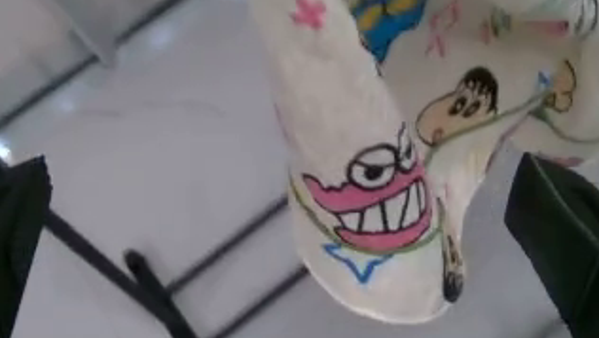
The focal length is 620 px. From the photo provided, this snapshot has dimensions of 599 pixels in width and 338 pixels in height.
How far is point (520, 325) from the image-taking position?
1.03 meters

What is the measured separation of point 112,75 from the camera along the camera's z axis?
155.2cm

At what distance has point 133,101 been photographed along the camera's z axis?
1484 millimetres

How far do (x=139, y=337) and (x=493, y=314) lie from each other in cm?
63.6

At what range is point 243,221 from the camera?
1237 millimetres

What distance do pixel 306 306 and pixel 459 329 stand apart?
262 mm

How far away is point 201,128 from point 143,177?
17.4 centimetres

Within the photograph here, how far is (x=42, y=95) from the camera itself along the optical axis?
154.0 cm

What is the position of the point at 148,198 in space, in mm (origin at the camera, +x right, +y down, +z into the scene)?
(-328, 64, 1318)

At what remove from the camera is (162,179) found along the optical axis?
1337 millimetres

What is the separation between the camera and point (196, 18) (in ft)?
5.24

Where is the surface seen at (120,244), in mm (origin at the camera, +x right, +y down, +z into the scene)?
(-378, 158, 1268)

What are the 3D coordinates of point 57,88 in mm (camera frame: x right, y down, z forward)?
(-625, -209, 1548)

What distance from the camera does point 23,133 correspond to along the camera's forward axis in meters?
1.50

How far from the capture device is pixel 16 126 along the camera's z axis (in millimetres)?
1518
